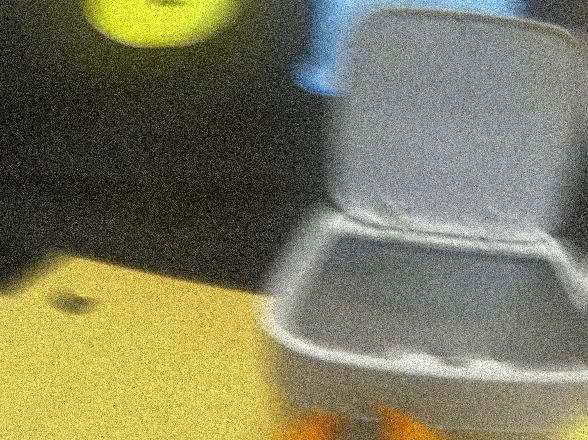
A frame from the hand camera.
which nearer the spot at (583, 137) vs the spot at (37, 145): spot at (583, 137)
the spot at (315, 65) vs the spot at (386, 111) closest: spot at (386, 111)
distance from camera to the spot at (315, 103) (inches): 25.3
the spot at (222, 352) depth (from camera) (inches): 22.5
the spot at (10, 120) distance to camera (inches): 28.3
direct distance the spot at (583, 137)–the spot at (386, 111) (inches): 17.5
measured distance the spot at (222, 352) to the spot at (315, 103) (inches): 16.4
